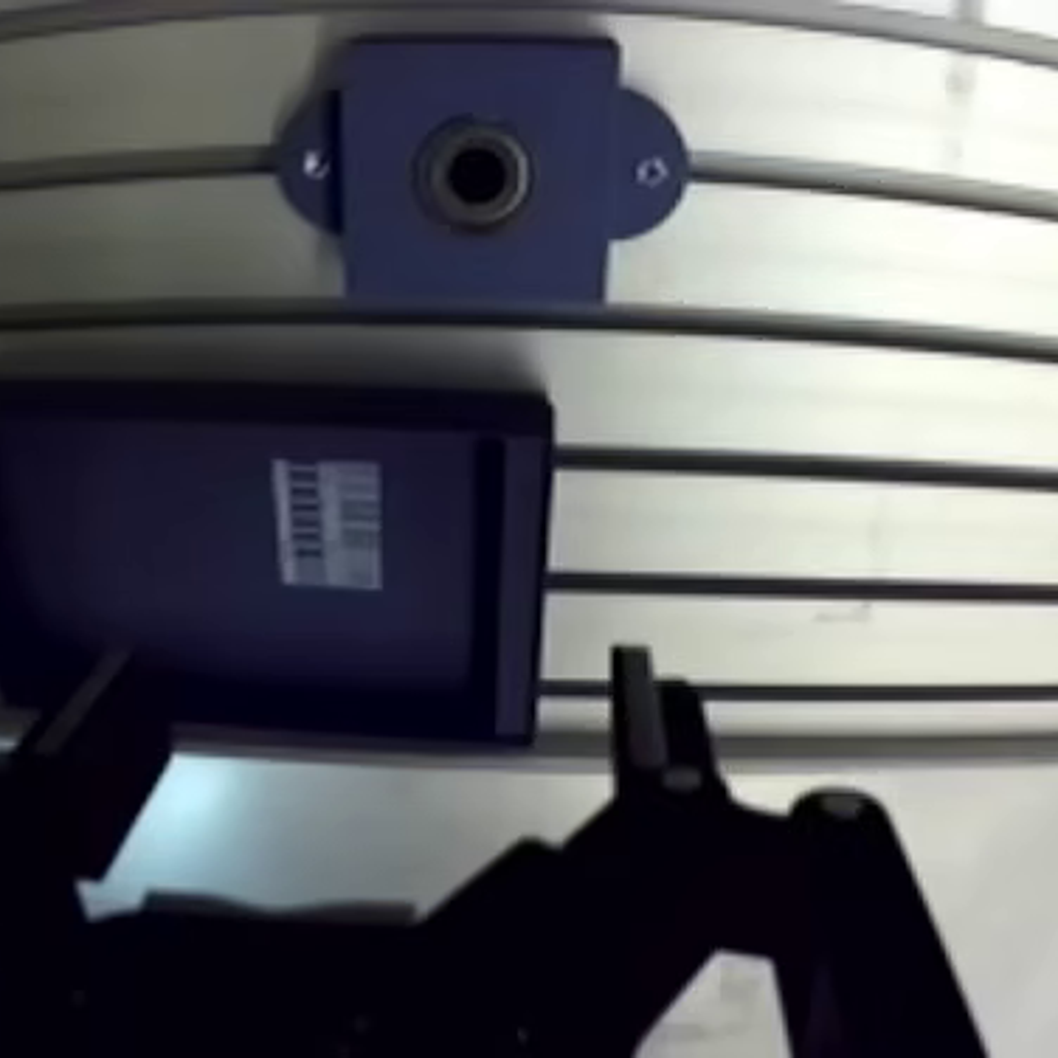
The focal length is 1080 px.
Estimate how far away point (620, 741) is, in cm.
13.8
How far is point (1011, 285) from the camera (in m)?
0.322
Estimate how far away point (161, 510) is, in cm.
35.8
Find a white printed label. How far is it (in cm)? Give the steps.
Location: (324, 491)
Edges: (279, 524), (381, 524)
Span in pixels = 381 - 279 = 102 px
Real span ~ 3.6 cm
Depth = focal length * real span / span in pixels = 1080 * 3.6 / 102 = 38.1 cm
